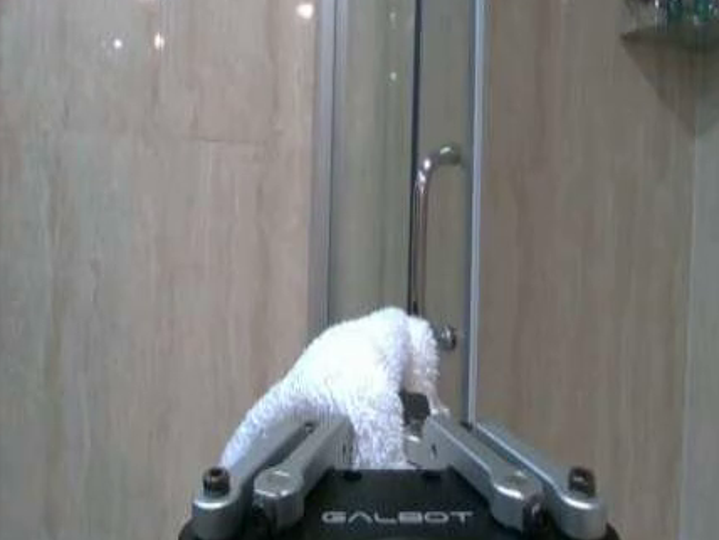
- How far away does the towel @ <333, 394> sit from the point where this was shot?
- Roughly 7.1 in
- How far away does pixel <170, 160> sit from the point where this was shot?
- Roughly 35.7 in
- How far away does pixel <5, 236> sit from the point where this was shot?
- Roughly 33.2 in
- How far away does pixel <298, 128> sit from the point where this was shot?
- Roughly 37.9 in
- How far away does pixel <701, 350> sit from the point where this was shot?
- Roughly 47.2 in
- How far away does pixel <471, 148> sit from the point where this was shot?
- Roughly 22.5 in
